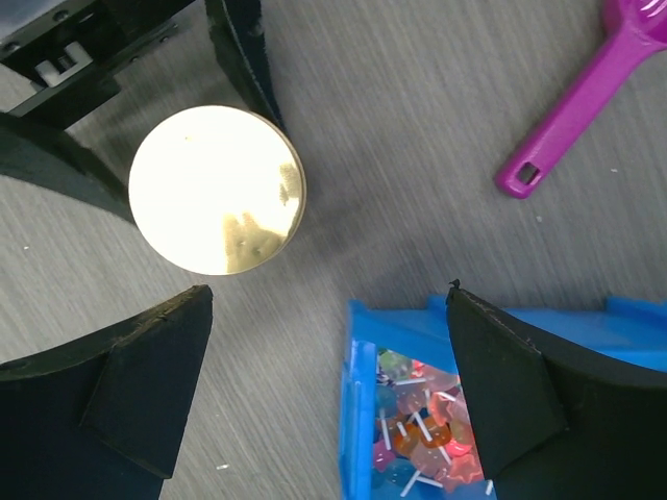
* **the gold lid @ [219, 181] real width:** 8 centimeters
